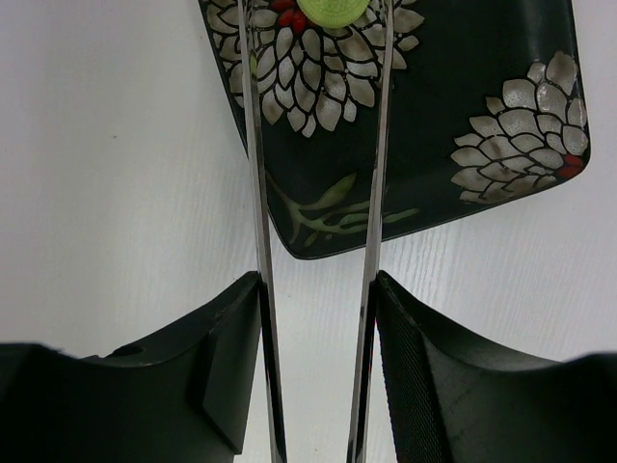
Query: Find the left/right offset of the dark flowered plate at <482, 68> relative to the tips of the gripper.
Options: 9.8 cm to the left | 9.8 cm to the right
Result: 9.8 cm to the right
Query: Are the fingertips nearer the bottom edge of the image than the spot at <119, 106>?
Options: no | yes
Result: yes
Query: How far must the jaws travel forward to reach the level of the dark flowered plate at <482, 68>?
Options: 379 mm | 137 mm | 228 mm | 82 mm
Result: 137 mm
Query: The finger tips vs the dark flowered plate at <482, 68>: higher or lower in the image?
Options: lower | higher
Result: lower
